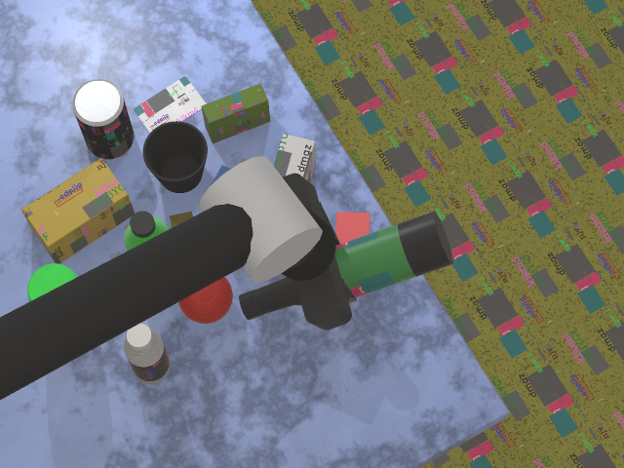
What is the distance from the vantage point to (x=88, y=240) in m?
2.152

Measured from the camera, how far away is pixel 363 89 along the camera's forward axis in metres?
3.273

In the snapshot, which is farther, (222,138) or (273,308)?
(222,138)

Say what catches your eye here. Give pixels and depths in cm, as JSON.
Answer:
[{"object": "card", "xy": [170, 104], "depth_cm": 223.1}]

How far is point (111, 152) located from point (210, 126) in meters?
0.139

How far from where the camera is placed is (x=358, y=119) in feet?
10.667

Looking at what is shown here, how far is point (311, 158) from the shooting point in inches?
84.29

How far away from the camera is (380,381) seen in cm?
209.9

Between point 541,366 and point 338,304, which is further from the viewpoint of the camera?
point 541,366

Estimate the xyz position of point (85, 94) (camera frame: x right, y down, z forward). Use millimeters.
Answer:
(-291, -180, 2105)

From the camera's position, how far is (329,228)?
63.15 inches

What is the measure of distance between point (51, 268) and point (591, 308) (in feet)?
4.591

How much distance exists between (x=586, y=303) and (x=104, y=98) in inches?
52.04

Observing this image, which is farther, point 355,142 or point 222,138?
point 355,142

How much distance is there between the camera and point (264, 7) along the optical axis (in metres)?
3.336

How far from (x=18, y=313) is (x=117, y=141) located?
82.7 cm

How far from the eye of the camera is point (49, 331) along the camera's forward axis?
1345 millimetres

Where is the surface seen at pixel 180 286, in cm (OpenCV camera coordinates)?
(-11.3, 4.5, 141.6)
